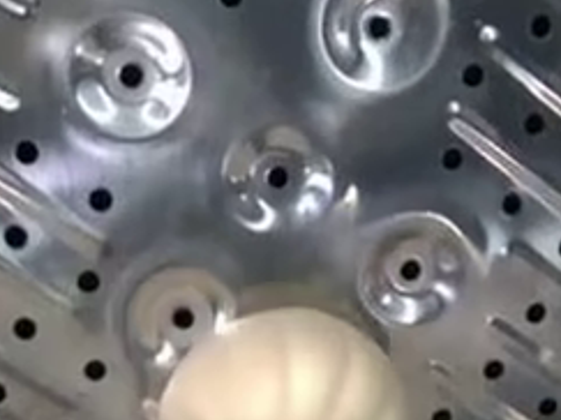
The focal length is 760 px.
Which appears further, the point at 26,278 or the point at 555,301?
the point at 555,301

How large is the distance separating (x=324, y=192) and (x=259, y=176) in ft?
0.07

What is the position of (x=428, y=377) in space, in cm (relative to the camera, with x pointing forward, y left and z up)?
(24.5, -4.8, -5.5)

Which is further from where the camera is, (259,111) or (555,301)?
(555,301)

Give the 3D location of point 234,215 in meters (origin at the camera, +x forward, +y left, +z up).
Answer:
(0.228, 0.014, -0.002)

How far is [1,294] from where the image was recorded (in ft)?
0.73

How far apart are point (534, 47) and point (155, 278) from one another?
13.3 centimetres

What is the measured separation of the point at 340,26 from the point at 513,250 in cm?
8.9

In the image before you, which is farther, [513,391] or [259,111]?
[513,391]

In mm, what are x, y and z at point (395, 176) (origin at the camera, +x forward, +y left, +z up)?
(233, -35, 10)

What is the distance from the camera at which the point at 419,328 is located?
0.24 meters

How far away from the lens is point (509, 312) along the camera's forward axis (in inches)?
9.67

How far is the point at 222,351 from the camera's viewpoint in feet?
0.75

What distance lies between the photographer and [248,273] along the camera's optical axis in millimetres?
231

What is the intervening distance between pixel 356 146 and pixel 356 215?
0.069 feet

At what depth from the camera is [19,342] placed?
0.746 ft

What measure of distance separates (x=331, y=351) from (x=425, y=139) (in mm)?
70

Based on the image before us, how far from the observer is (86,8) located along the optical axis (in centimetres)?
21.4

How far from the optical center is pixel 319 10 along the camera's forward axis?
0.22m

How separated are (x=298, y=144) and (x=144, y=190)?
48mm

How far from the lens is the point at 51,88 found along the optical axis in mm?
216
